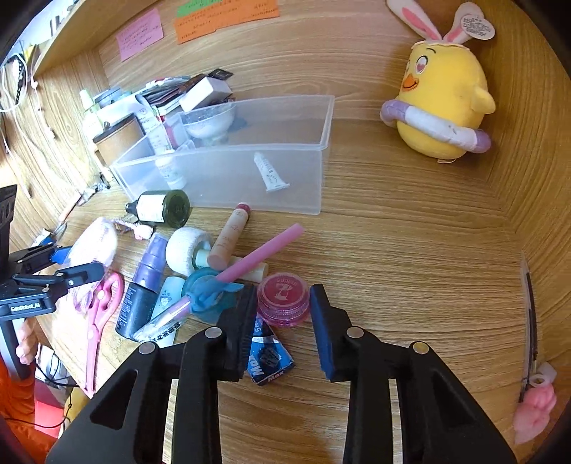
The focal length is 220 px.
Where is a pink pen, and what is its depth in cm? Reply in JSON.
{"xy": [257, 257], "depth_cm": 13.7}
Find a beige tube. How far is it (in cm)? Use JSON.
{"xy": [230, 236], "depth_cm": 17.1}
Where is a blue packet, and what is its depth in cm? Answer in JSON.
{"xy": [269, 357], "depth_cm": 12.0}
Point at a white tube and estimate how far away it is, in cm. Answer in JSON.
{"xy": [270, 173], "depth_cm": 17.7}
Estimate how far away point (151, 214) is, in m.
0.20
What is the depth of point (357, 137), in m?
0.30
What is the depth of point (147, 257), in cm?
15.1
